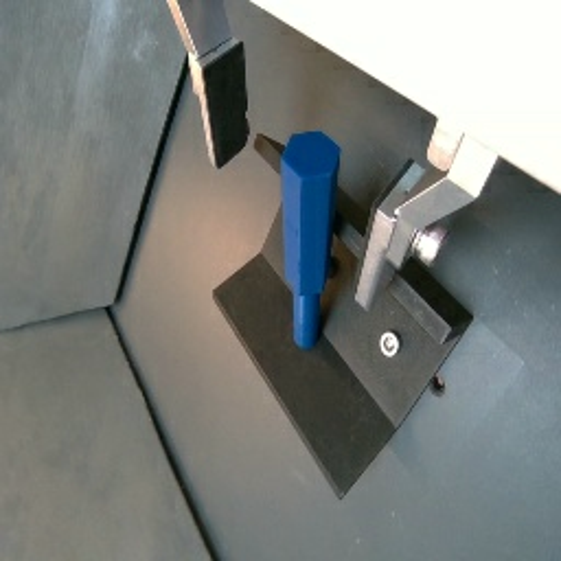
Question: What's the range from the camera to the fixture near (x=351, y=388)? Use a full sentence.
Answer: The scene depth at the fixture near (x=351, y=388) is 19.0 centimetres.

Question: Estimate the camera's range to the blue peg near (x=305, y=231). Use a full sentence.
Answer: Relative to the camera, the blue peg near (x=305, y=231) sits at a depth of 13.8 centimetres.

Question: How far is the point at (x=215, y=136) from where the picture was taken? Use a full sentence.
Answer: From where the picture was taken, the point at (x=215, y=136) is about 15.6 centimetres away.

Question: What's the camera's distance to the point at (x=115, y=465)? Use a full sentence.
Answer: The camera sees the point at (x=115, y=465) at a depth of 31.0 centimetres.

